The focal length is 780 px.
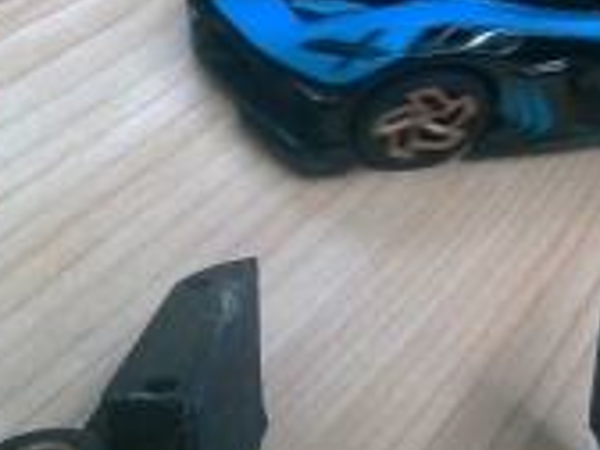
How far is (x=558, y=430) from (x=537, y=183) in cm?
4.6

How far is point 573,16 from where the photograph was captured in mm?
124

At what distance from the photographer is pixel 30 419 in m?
0.106

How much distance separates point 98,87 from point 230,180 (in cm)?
3.0

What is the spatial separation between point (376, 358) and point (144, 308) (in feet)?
0.116

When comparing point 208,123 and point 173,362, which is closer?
point 173,362

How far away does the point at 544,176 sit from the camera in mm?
136

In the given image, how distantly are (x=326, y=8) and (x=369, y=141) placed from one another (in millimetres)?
22

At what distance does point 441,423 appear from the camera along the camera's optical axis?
10.9 cm

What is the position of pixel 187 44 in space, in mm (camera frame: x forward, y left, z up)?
(147, 20, 33)

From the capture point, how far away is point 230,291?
0.283ft

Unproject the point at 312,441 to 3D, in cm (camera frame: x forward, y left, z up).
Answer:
(10.6, -0.2, -3.0)

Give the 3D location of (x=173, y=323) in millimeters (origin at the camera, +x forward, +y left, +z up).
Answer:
(80, 13, -10)

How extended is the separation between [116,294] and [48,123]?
35 millimetres

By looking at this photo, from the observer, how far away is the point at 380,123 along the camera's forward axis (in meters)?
0.126

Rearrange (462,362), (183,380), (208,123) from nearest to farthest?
1. (183,380)
2. (462,362)
3. (208,123)

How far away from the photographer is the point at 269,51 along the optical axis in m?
0.127

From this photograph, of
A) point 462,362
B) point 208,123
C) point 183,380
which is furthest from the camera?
point 208,123

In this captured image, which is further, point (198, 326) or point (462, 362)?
point (462, 362)

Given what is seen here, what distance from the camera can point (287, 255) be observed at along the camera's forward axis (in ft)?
0.404

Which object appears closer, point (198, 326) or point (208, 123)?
point (198, 326)

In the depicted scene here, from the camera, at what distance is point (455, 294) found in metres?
0.121

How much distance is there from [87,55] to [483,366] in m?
0.088
